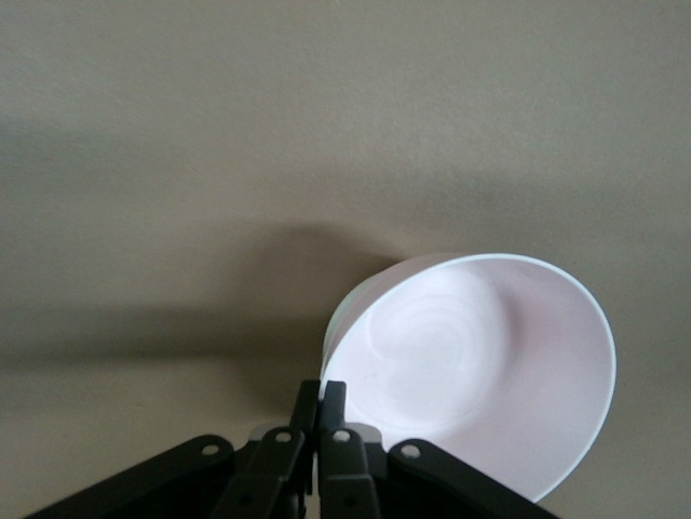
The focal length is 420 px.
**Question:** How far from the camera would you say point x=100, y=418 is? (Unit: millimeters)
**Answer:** 221

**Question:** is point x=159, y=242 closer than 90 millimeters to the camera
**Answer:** Nope.

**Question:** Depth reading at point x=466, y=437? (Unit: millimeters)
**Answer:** 203

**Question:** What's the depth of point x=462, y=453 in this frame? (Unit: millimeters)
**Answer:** 198

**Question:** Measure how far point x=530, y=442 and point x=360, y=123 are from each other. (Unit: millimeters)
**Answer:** 172

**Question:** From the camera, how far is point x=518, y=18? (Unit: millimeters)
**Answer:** 223

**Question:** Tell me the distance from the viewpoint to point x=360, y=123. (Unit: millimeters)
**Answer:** 216

